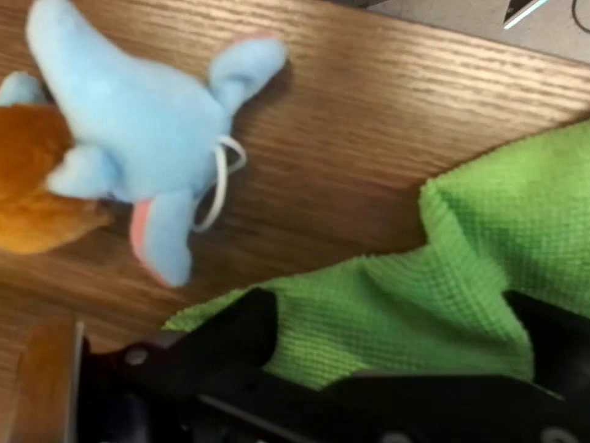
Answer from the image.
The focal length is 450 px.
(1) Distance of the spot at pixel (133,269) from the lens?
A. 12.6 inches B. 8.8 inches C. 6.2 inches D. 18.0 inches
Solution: C
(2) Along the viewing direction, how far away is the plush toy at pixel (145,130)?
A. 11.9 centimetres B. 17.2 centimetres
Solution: A
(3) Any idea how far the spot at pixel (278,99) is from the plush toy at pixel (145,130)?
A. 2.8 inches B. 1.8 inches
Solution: B
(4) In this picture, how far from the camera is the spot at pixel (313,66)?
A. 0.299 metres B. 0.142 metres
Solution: B
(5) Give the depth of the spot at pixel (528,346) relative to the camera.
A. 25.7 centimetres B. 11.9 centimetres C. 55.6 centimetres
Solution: B
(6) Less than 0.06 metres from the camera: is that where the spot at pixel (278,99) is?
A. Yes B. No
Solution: B
